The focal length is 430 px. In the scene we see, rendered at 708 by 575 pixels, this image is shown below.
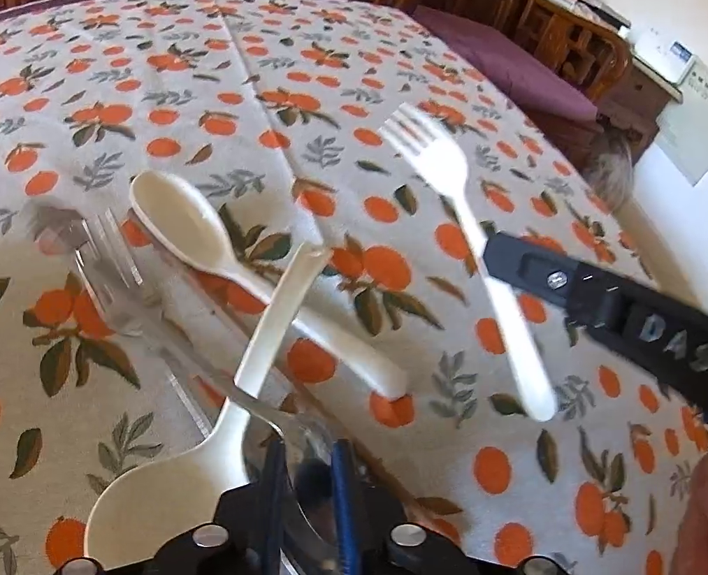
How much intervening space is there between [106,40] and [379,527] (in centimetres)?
45.5

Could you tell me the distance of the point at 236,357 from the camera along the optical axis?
16.5 centimetres

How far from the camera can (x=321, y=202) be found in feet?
0.772

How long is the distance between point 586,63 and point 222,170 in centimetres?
125.5

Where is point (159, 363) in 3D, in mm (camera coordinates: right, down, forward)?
(-76, 29, 154)

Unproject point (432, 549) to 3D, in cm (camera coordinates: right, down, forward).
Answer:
(1.6, 4.7, 6.7)

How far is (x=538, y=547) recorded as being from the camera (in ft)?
0.491

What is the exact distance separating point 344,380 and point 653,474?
0.651ft

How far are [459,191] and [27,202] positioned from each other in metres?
0.223

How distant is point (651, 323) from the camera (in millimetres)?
85

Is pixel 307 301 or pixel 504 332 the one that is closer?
pixel 504 332

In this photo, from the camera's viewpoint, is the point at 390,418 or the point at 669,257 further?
the point at 669,257

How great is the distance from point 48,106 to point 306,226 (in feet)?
0.734

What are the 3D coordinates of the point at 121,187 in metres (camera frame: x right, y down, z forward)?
(-0.124, -0.058, 0.205)

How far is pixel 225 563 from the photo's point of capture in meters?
0.064

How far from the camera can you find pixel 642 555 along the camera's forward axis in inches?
6.25

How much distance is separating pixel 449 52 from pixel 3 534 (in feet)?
2.050

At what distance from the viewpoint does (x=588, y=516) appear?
0.165 m

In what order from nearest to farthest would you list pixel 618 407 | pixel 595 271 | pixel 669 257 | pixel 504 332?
pixel 595 271 < pixel 504 332 < pixel 618 407 < pixel 669 257

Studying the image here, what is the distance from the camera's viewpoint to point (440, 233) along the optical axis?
9.81 inches

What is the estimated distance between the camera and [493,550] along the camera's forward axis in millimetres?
145

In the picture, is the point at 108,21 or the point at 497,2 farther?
the point at 497,2

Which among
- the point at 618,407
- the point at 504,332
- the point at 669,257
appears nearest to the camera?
the point at 504,332
